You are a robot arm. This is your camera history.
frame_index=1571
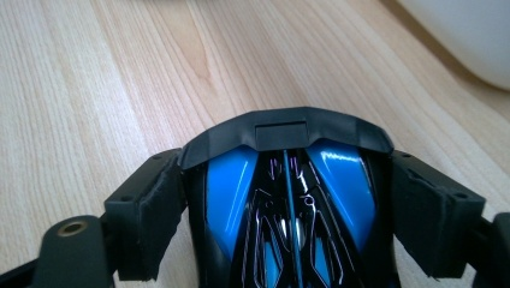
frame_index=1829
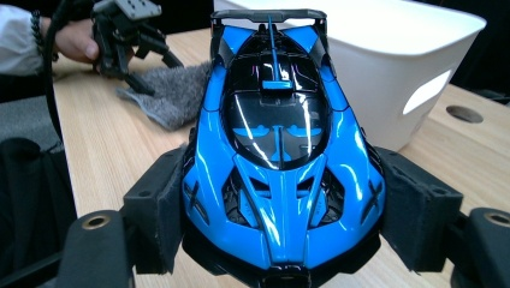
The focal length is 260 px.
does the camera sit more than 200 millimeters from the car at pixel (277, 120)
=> no
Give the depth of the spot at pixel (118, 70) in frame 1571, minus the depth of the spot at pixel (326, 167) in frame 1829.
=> 58 millimeters
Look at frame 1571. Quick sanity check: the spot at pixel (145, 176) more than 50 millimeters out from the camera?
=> yes
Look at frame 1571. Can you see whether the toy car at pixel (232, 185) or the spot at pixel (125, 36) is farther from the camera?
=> the spot at pixel (125, 36)
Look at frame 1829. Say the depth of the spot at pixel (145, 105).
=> 354 millimeters
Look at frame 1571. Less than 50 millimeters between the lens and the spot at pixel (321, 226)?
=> no
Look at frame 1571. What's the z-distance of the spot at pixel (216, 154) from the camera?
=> 79 millimeters
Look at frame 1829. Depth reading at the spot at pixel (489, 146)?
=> 343 millimeters
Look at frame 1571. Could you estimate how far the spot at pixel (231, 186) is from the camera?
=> 77 millimeters
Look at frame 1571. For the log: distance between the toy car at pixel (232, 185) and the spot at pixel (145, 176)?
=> 25 millimeters
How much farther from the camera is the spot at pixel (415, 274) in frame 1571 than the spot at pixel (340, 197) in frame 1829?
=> 22 millimeters
